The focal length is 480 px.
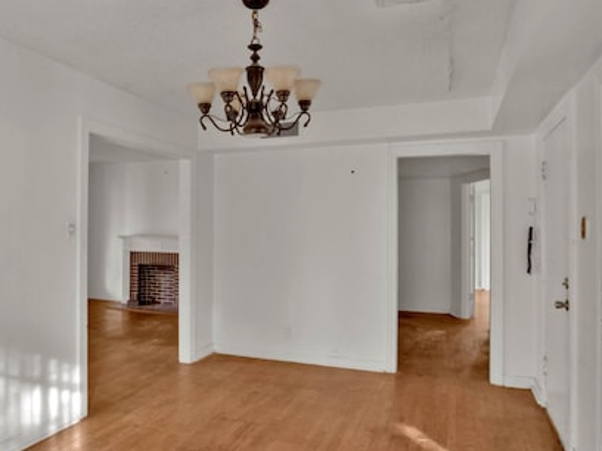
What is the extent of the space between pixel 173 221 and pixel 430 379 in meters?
4.66

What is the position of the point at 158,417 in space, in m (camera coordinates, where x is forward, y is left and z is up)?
(3.47, 1.06, -1.43)

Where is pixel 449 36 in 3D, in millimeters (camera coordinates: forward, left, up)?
(2852, -852, 1104)

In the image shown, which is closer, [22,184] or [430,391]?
[22,184]

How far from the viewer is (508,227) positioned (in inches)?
177

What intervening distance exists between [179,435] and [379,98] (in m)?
3.10

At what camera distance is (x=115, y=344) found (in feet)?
18.0

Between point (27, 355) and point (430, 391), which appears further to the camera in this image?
point (430, 391)

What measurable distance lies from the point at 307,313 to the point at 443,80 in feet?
8.54

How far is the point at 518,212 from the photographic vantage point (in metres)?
4.48

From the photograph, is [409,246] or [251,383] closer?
[251,383]

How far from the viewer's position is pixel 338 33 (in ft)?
9.12

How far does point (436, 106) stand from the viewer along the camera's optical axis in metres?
4.30

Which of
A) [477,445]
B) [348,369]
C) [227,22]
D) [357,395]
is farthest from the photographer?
[348,369]

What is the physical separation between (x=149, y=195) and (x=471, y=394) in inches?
221

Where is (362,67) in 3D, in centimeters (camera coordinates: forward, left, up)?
(339, -42, 111)

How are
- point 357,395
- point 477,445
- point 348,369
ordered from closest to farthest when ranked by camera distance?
point 477,445 < point 357,395 < point 348,369

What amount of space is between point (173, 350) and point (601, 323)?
4170 mm

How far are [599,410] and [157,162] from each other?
6691 mm

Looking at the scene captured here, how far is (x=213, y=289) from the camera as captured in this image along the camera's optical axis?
17.3 feet

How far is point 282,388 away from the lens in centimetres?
421

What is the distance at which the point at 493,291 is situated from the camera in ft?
15.0

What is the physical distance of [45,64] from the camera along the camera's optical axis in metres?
2.99
